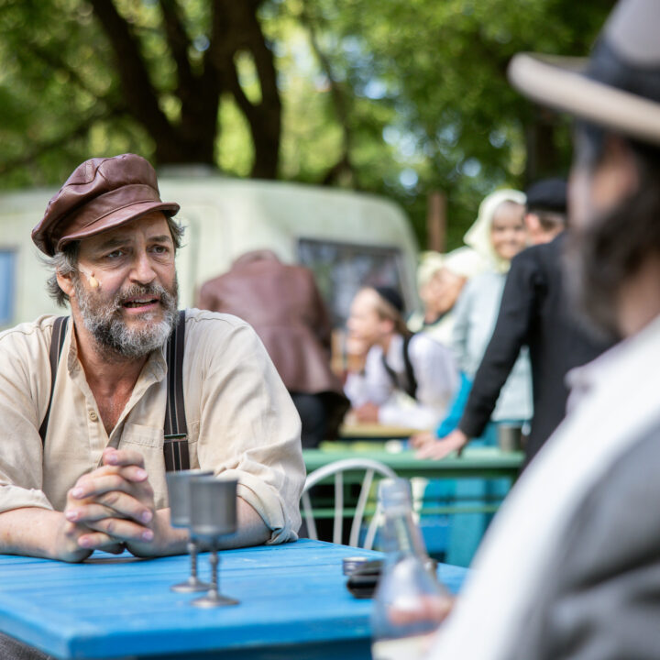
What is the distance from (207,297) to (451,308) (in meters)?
2.22

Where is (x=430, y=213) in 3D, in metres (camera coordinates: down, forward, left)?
(-1.45, 15.49, -1.24)

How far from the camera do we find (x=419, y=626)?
1.61 m

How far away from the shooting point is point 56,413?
2932 millimetres

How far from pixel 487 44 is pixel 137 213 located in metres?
10.5

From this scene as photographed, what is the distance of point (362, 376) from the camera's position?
9.39 meters

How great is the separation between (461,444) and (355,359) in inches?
219

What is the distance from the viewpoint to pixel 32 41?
14.0 metres

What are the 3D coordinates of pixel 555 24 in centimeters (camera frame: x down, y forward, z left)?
(-290, 1187, -214)

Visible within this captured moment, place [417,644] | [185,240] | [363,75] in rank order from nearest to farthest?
[417,644] < [185,240] < [363,75]

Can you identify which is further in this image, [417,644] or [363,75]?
[363,75]

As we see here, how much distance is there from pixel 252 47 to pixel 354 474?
27.3 ft

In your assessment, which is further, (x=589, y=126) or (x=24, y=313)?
(x=24, y=313)

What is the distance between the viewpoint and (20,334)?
3002mm

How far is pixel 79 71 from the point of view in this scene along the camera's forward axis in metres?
15.4

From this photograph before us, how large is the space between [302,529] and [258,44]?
8762 mm

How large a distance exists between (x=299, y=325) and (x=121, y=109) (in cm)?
900

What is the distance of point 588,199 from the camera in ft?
4.33

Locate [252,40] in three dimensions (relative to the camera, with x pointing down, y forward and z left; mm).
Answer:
(-2935, 12680, 786)

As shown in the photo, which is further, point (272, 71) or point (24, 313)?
point (272, 71)

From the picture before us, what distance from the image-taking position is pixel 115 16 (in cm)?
1291

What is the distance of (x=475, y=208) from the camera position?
1667 centimetres

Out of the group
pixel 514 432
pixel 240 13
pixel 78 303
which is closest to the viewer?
pixel 78 303
